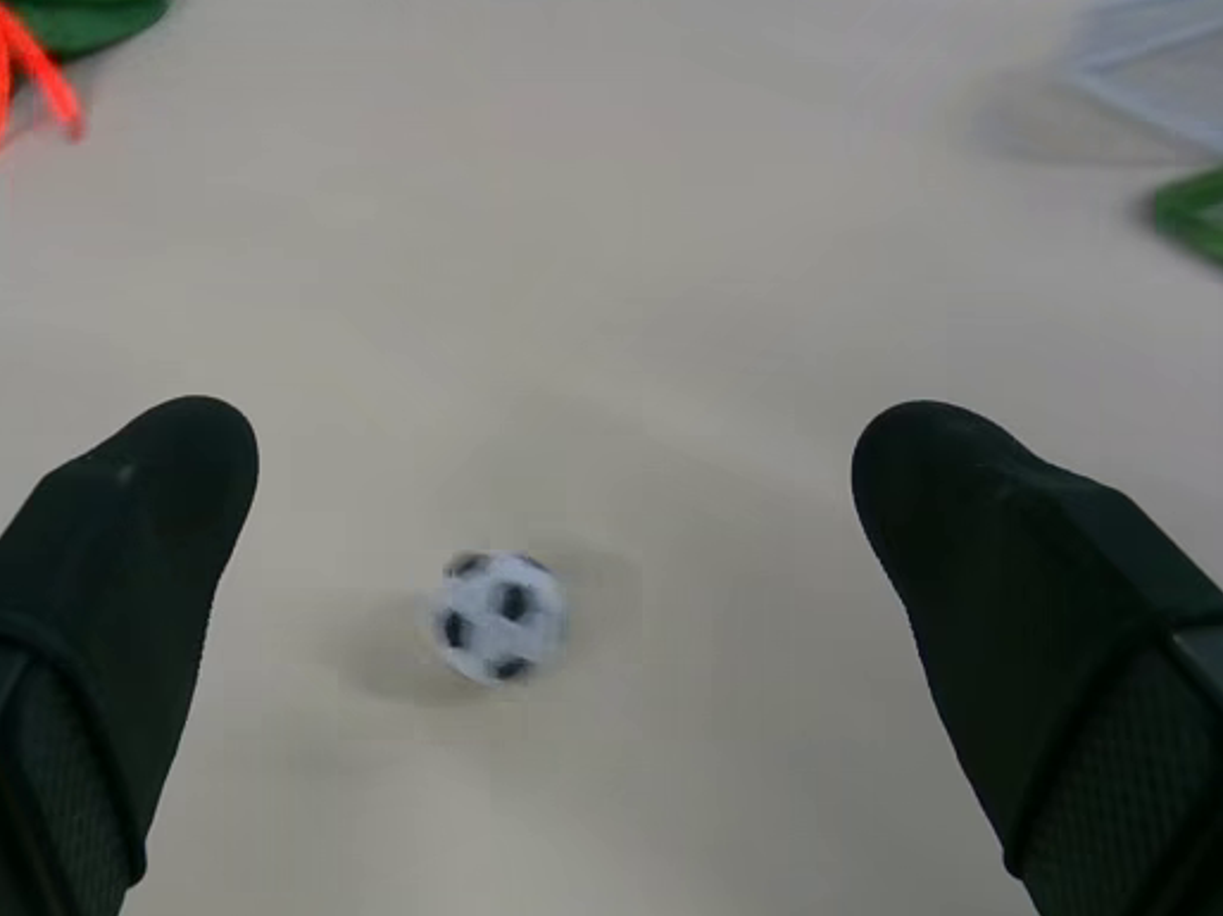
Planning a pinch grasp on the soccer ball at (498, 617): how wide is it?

approximately 2.2 cm

